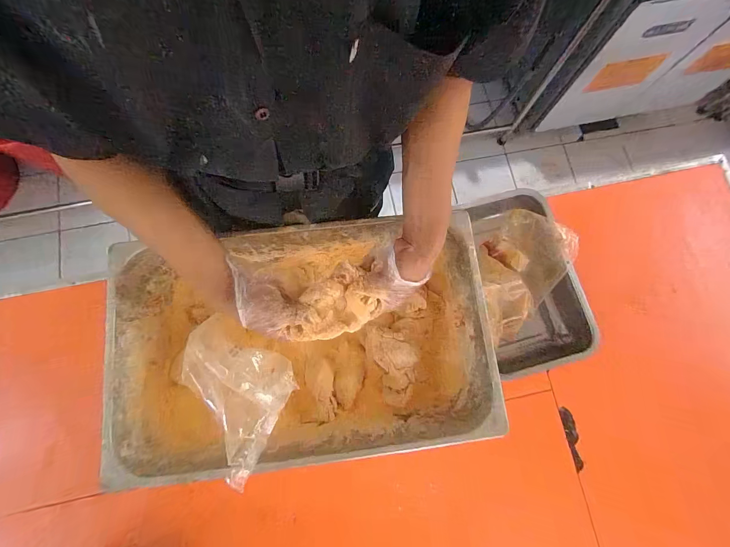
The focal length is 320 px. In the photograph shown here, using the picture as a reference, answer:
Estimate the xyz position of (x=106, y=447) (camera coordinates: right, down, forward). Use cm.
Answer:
(-32.9, 22.2, 40.2)

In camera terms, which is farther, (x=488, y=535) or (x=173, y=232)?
(x=488, y=535)

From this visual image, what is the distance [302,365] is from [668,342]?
827mm

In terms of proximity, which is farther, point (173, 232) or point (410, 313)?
point (410, 313)

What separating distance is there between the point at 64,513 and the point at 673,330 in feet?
4.162

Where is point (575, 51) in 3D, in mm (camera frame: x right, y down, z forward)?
(734, -774, 1106)

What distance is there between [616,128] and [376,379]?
1.729 m

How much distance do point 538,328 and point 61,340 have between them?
3.168ft

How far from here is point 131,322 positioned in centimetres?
45.7

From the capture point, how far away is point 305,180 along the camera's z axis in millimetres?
359

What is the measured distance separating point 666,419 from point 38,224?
96.83 inches

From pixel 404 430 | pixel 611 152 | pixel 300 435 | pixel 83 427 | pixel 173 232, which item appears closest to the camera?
pixel 173 232

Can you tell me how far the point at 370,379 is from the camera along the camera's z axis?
0.550 metres

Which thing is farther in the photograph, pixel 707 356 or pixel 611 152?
pixel 611 152

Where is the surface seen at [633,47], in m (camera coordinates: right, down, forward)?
(1.011, -0.854, 1.196)

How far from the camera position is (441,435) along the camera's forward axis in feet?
1.442

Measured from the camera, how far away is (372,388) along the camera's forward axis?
55.0 cm

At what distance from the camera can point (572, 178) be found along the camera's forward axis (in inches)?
59.91

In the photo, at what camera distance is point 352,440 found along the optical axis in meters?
0.445

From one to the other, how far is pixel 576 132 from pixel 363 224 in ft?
5.480

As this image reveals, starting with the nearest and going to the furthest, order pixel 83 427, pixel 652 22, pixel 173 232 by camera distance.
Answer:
pixel 173 232, pixel 83 427, pixel 652 22

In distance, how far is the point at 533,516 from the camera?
621 mm

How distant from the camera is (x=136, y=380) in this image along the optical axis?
0.456m
